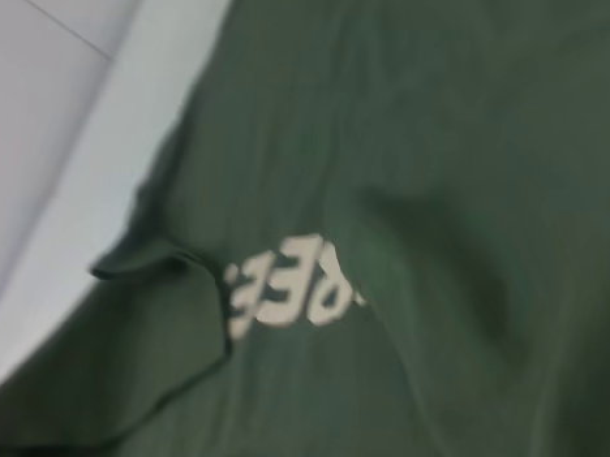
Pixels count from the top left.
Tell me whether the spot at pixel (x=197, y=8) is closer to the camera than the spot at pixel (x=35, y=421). No
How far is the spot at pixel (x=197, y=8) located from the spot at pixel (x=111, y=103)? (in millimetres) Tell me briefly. Estimated: 174 millimeters.
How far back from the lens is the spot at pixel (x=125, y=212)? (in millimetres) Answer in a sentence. I'd estimate 722 millimeters.
